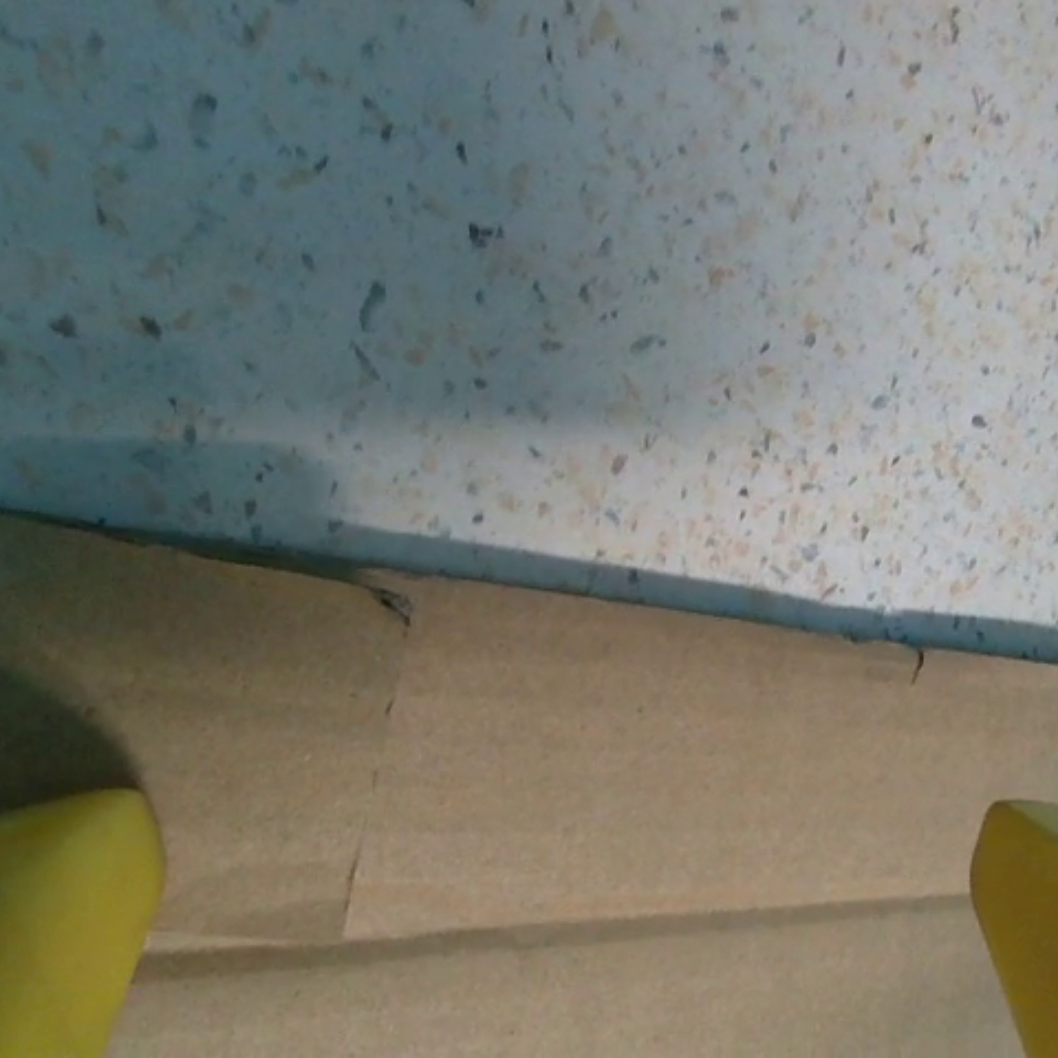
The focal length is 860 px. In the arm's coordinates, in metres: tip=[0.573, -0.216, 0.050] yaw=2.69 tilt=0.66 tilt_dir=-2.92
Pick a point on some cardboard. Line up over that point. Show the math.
Cardboard: pixel (472, 816)
Where the gripper would land: (449, 759)
Gap right in the image ≈ 0.003 m
Gap up in the image ≈ -0.009 m
Image right, in the arm's axes = (cos(yaw), sin(yaw)) = (cos(2.69), sin(2.69)) = (-0.900, 0.436)
Image up, in the arm's axes = (-sin(yaw), cos(yaw)) = (-0.436, -0.900)
Move = gap right * image right + gap up * image up = 0.003 * (-0.900, 0.436) + (-0.009) * (-0.436, -0.900) = (0.001, 0.009) m
Target = tip + move = (0.573, -0.216) + (0.001, 0.009) = (0.574, -0.207) m
Length of the move = sqrt(0.001^2 + 0.009^2) = 0.009 m
Lined up already (within 0.02 m)? 0.009 < 0.02, so yes
